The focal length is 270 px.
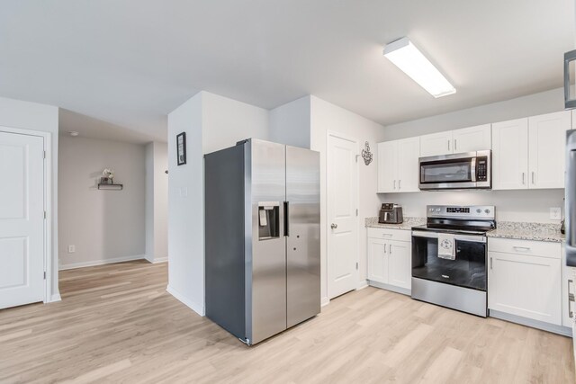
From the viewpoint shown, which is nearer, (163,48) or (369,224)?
(163,48)

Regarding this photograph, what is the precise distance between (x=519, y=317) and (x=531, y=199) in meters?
1.33

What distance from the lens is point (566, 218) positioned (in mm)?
1204

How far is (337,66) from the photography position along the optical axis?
8.14 feet

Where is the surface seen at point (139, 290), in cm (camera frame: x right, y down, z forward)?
(-208, 138, 381)

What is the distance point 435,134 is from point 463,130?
1.06ft

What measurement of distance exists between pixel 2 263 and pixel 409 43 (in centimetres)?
477

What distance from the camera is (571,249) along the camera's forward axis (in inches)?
46.3

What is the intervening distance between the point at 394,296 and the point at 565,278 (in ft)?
5.46

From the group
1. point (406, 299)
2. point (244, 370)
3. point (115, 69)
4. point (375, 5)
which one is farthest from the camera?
point (406, 299)

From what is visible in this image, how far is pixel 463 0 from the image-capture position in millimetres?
1650

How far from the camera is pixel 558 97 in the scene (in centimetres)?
298

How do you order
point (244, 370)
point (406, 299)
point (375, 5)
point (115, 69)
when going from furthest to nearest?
1. point (406, 299)
2. point (115, 69)
3. point (244, 370)
4. point (375, 5)

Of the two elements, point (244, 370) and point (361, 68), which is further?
point (361, 68)

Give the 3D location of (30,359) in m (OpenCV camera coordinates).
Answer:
(-2.07, 1.35, 2.20)

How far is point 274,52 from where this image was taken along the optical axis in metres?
2.24

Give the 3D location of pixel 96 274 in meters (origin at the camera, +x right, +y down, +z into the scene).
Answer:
(-3.23, 1.40, 4.62)

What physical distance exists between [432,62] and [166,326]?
3555 mm

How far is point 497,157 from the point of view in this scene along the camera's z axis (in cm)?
312

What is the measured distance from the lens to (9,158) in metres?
3.21

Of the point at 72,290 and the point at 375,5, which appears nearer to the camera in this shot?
the point at 375,5

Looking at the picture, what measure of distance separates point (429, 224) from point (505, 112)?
1.63m

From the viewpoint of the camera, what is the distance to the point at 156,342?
96.3 inches
